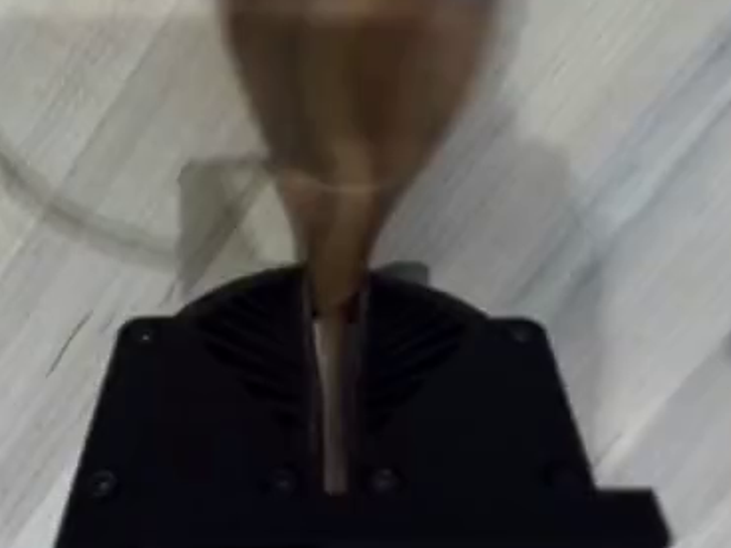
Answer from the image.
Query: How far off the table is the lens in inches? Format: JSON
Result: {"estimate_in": 7.5}
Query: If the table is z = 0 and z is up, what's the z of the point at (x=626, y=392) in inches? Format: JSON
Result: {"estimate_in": 0.0}
